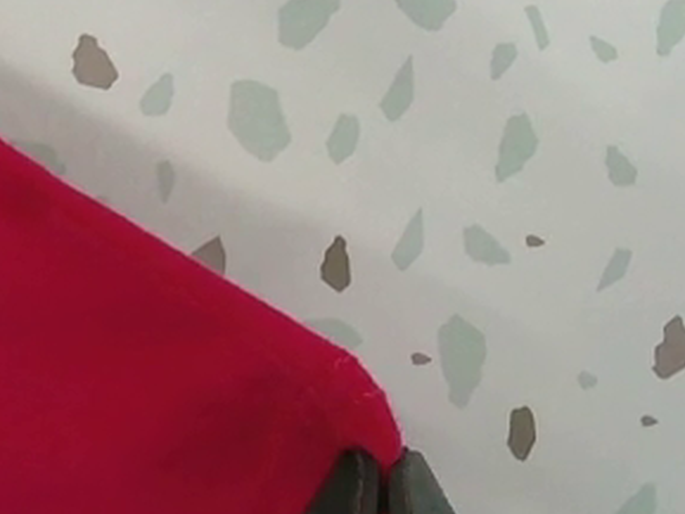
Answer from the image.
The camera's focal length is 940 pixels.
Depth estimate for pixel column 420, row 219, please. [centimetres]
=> Approximately 22.5 centimetres.
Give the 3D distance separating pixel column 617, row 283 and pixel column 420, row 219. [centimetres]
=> Best guess: 5.8 centimetres.
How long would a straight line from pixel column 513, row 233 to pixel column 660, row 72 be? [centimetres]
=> Roughly 6.0 centimetres.
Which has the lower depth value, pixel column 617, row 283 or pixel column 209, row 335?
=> Pixel column 209, row 335, by the look of it.
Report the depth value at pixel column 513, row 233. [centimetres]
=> 23.3 centimetres or so.
